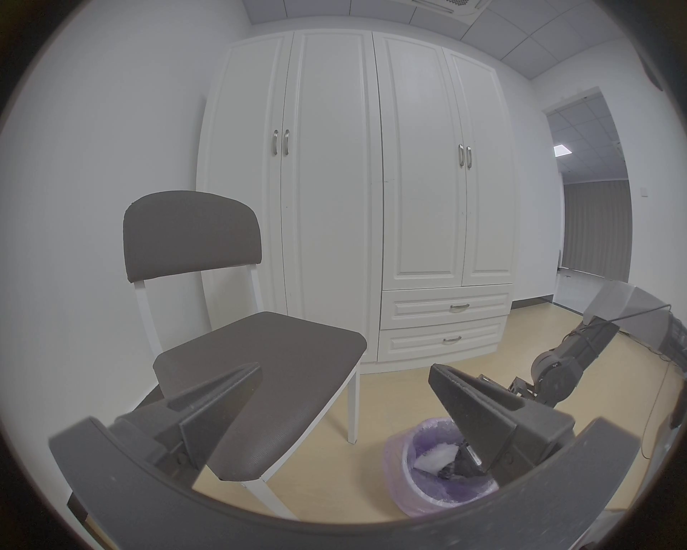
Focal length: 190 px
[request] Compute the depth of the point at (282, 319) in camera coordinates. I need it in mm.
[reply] about 514mm
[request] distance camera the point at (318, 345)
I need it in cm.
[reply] about 38.4cm
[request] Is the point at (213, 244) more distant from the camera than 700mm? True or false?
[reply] false
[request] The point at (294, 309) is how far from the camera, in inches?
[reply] about 30.1in
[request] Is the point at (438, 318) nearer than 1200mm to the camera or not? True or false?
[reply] true
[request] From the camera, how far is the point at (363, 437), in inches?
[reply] about 20.6in
